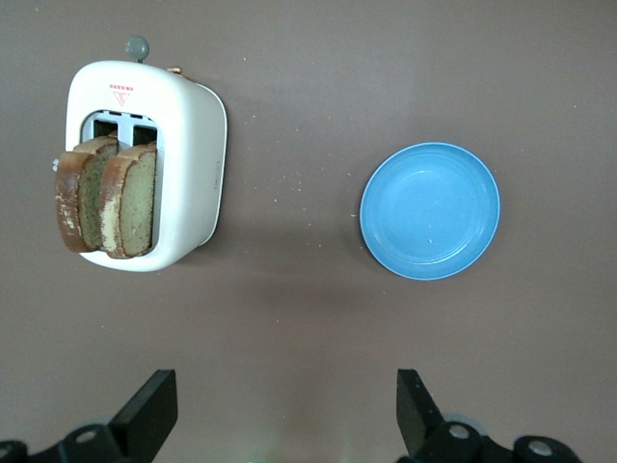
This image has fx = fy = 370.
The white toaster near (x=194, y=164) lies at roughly 410 mm from the camera.
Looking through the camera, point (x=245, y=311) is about 595 mm away.
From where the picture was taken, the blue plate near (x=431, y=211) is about 546 mm away.
